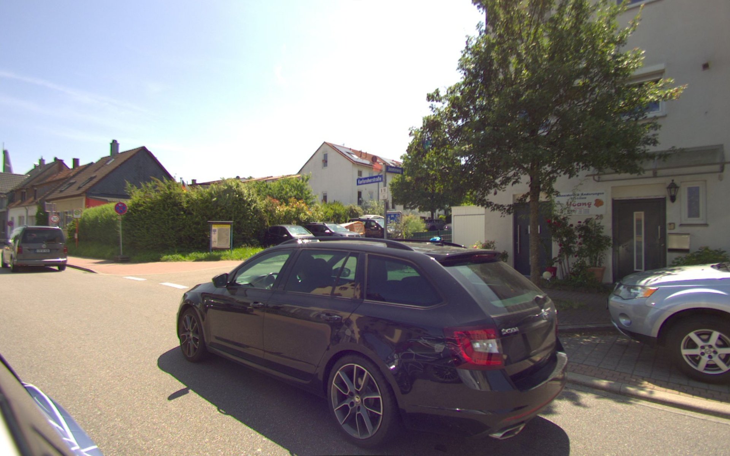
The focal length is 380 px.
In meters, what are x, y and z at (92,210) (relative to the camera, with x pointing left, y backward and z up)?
(18.59, -26.38, 1.10)

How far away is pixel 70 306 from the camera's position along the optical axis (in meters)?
7.71

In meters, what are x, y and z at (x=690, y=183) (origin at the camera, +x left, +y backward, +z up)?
(-7.50, -8.58, 0.95)

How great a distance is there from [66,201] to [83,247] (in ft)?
47.8

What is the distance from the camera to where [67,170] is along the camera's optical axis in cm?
5188

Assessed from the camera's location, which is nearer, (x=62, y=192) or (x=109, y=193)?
(x=109, y=193)

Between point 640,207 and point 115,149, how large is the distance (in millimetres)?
44276

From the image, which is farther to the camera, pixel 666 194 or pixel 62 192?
pixel 62 192

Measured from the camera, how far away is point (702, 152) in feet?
26.7

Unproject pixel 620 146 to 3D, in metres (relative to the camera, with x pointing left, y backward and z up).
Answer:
(-3.96, -5.74, 1.18)

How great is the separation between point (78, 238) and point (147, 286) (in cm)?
2219

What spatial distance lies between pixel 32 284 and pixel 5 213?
1956 inches

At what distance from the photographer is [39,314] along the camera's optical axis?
6.92 metres

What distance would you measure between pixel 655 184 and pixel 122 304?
488 inches

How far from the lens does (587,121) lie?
6.11m

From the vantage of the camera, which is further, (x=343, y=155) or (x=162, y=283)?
(x=343, y=155)

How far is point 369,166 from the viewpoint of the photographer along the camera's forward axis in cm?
5328

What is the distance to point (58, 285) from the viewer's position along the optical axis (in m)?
11.1

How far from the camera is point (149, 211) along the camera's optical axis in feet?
63.6

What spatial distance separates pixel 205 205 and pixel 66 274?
262 inches

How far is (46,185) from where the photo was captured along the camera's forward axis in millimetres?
41406

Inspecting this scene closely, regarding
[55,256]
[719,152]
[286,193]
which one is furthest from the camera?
[286,193]

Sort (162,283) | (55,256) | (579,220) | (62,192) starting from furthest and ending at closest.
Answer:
(62,192), (55,256), (162,283), (579,220)
